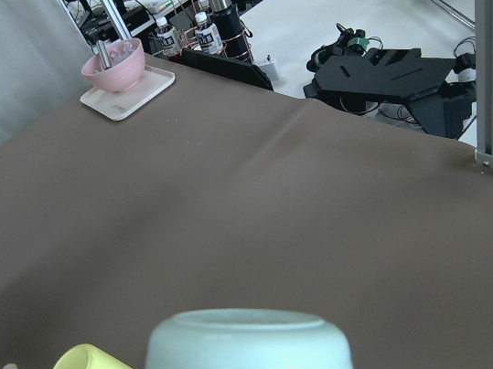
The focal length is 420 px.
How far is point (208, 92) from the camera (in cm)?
104.9
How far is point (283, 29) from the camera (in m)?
1.368
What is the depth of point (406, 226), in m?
0.550
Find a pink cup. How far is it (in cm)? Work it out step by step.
Pixel: (117, 79)
Opposite edges: (93, 83), (143, 52)
Size in the image = √((143 − 93)² + (83 − 52)²) = 59 px
Physical size ≈ 16.9 cm
Distance from the camera = focal length × physical size / size in the image = 420 × 16.9 / 59 = 120.3 cm
